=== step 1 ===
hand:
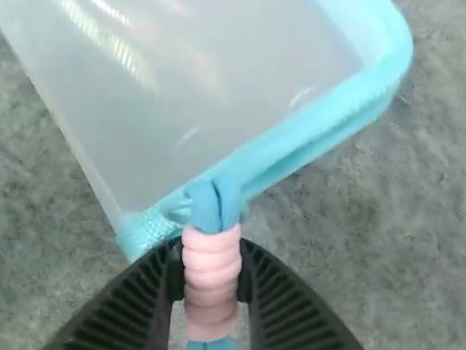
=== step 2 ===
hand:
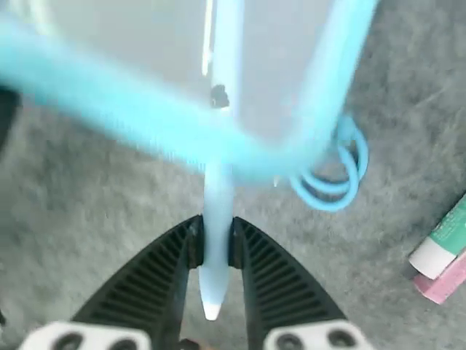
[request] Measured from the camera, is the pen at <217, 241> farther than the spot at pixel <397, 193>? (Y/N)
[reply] N
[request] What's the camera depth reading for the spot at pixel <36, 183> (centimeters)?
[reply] 21.4 centimeters
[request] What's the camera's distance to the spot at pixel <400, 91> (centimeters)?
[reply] 19.6 centimeters
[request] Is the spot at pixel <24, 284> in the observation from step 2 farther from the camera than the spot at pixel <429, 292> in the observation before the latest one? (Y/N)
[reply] Y
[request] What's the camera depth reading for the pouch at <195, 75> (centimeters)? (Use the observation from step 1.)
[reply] 18.8 centimeters
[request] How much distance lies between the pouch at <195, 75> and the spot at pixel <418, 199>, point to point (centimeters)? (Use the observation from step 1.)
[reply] 12.5 centimeters
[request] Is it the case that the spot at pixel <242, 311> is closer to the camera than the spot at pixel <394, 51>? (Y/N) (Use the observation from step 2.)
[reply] N
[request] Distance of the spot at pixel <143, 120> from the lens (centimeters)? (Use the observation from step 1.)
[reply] 18.4 centimeters
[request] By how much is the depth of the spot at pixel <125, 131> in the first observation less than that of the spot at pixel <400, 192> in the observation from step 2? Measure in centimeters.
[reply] 3.2 centimeters
